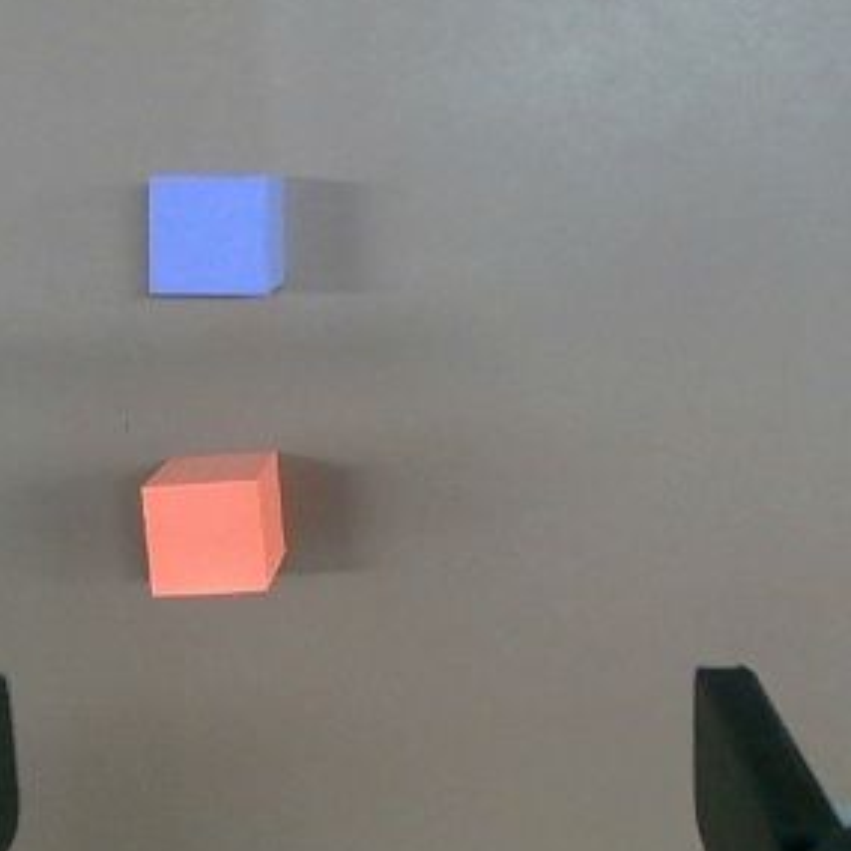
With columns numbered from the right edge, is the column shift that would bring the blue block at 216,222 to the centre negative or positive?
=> Negative
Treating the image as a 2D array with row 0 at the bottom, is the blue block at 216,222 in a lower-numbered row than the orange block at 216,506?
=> No
